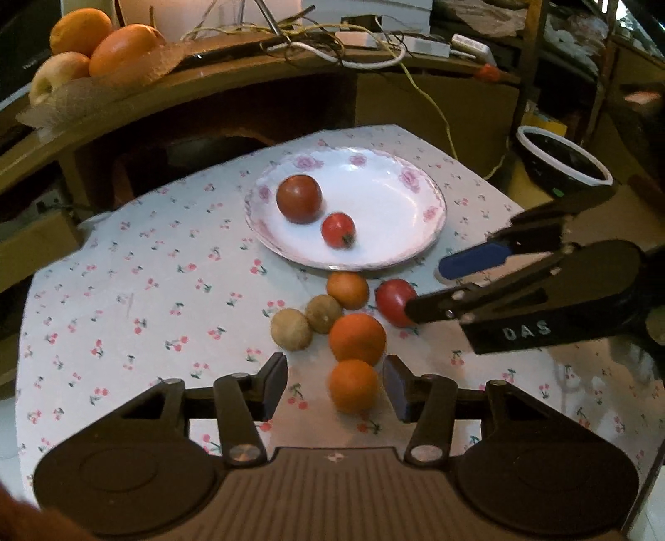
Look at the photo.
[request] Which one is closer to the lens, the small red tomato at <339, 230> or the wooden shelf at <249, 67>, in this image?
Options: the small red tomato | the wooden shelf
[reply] the small red tomato
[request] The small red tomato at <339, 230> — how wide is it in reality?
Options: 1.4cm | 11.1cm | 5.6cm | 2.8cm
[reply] 2.8cm
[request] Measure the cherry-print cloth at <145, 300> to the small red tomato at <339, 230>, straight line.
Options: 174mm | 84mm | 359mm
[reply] 174mm
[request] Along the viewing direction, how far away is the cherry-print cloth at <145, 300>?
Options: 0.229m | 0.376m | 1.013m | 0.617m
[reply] 0.229m
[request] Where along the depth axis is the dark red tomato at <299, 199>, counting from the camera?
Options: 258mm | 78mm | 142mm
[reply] 258mm
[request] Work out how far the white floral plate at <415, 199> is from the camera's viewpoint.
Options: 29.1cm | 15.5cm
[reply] 29.1cm
